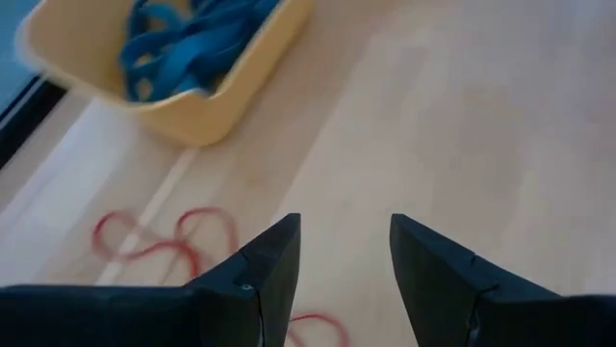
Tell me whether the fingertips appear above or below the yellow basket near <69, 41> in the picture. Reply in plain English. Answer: In the picture, the fingertips are below the yellow basket near <69, 41>.
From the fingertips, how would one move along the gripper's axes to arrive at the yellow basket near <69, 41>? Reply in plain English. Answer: Travel 7.3 inches left, 2.8 inches up and 5.7 inches forward.
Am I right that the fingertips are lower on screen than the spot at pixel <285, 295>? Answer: No.
